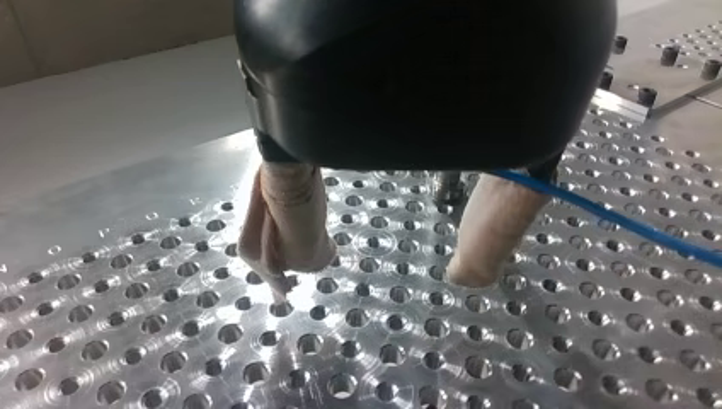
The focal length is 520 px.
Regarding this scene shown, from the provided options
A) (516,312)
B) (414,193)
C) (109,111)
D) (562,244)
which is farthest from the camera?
(109,111)

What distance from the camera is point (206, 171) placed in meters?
0.263

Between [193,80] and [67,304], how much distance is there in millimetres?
2052

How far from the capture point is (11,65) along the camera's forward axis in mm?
2050

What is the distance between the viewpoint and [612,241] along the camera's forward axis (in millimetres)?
221

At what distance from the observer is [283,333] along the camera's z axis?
0.593 feet

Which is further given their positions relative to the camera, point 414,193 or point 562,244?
point 414,193

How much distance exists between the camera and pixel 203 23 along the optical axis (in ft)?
7.858

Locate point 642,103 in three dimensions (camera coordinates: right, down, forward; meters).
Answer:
(0.166, -0.071, 0.313)

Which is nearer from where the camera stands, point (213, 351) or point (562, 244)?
point (213, 351)

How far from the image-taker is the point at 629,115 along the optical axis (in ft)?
1.020

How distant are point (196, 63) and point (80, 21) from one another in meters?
0.476

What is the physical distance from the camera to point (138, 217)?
0.763 feet

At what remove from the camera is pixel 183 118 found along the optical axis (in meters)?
1.816

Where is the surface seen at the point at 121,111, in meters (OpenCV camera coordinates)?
(-0.879, -0.390, 1.862)

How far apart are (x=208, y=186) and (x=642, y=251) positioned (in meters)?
0.197

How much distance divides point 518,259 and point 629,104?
6.56 inches
